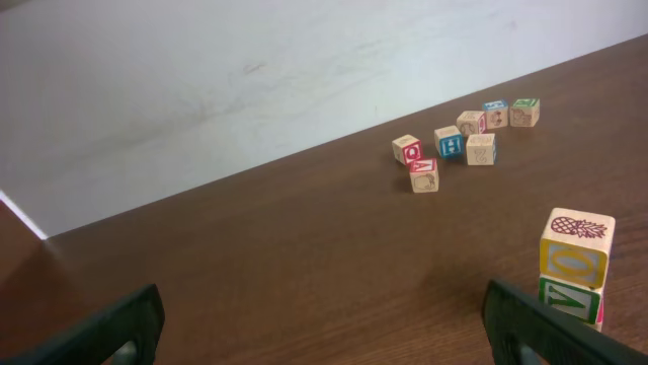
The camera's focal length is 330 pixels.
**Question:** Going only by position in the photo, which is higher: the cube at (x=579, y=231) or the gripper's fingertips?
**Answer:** The cube at (x=579, y=231)

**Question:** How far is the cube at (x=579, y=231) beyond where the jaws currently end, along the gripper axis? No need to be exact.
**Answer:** Around 8 cm

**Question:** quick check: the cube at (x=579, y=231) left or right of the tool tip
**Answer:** Right

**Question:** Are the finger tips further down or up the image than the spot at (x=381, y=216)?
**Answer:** Down

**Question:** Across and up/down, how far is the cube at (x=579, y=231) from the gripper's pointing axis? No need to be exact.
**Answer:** Right: 15 cm and down: 3 cm

